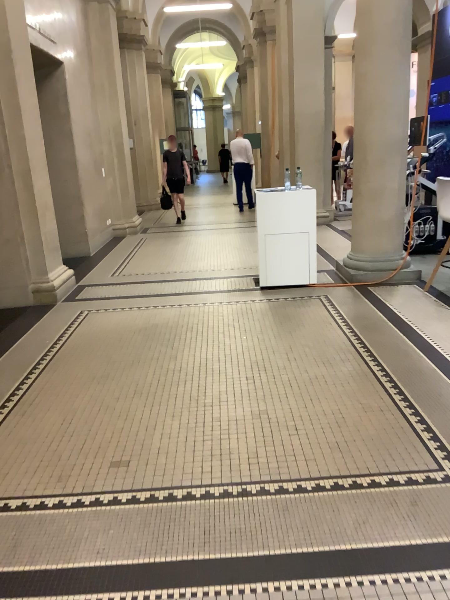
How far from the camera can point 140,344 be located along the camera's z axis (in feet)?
12.8

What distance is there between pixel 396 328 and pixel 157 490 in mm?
2439

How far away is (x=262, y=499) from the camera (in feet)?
6.91

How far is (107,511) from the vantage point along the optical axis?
6.86ft

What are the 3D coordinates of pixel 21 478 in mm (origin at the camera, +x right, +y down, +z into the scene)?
(-951, 866, 2346)

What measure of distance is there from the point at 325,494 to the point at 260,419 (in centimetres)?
67

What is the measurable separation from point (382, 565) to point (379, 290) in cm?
343

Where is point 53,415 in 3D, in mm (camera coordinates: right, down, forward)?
(-988, 705, 2908)

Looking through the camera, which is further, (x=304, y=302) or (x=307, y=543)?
(x=304, y=302)

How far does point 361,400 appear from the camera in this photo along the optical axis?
2854 mm

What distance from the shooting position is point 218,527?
1963 millimetres

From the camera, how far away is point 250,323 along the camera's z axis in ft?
13.9

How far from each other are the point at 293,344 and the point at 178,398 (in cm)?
109

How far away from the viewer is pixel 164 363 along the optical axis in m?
3.54

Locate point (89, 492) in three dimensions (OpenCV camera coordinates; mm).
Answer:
(-596, 879, 2213)

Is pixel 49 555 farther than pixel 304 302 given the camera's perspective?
No

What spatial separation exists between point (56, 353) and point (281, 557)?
8.32ft

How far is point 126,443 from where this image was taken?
2580mm

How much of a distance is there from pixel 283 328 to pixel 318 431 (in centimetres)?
155

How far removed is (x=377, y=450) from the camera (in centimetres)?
240
